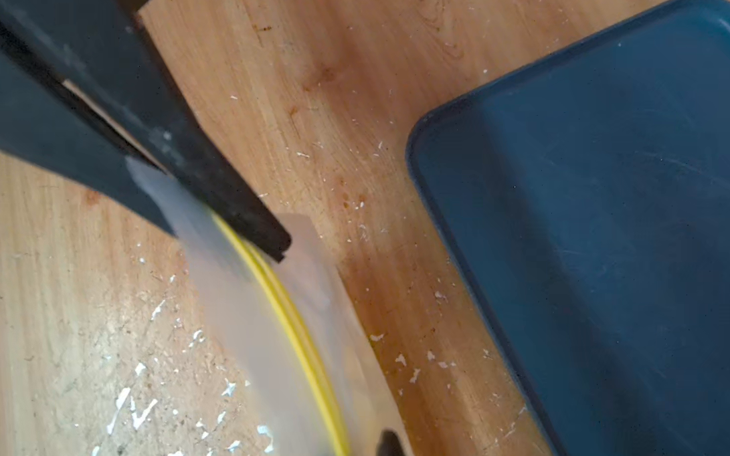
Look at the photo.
Input: what's the real distance the point at column 581, row 83 to the point at column 684, row 33
[inches]
Output: 3.6 inches
Input: Which one's nearer, the point at column 675, row 148 or the point at column 260, row 238?
Output: the point at column 260, row 238
Input: Estimate the true distance between the point at column 260, row 238 and the point at column 675, row 148. [inches]
Output: 12.1 inches
Input: What's the depth to the point at column 581, row 83 (inches)?
Output: 12.3 inches
Input: How far apart, point to point, are the point at column 136, row 333 and the point at column 654, row 326 (inches)?
Output: 11.8 inches
